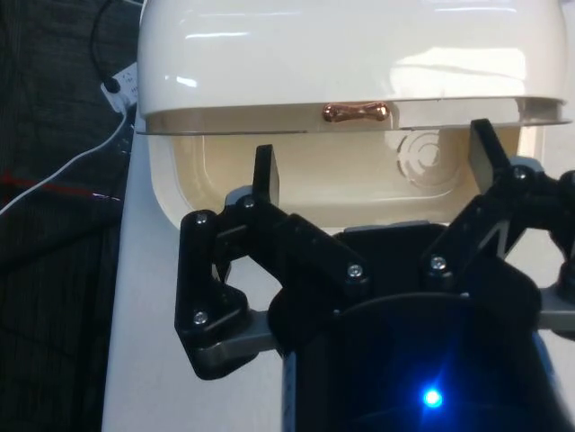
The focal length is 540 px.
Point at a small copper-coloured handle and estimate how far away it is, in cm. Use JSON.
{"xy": [336, 112], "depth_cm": 35.7}
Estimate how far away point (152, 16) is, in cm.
38.6
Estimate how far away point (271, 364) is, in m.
0.674
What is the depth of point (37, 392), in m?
1.558
